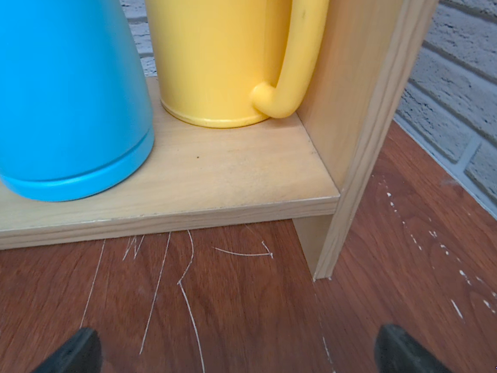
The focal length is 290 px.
Getting the fingertips onto the shelf rack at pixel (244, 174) requires moving 0.1 cm right, 1.6 cm up and 8.5 cm forward.
Going by the hand-eye camera, the hand must shift toward the light-blue spray bottle up.
Along the gripper's pointing direction, the light-blue spray bottle lies ahead of the fingertips by 5.5 cm.
The sideways and vertical offset from the gripper's axis to the yellow watering can is 1.6 cm left and 8.8 cm up.
Seen from the wrist camera, the light-blue spray bottle is offset from the fingertips by 8.0 cm left.
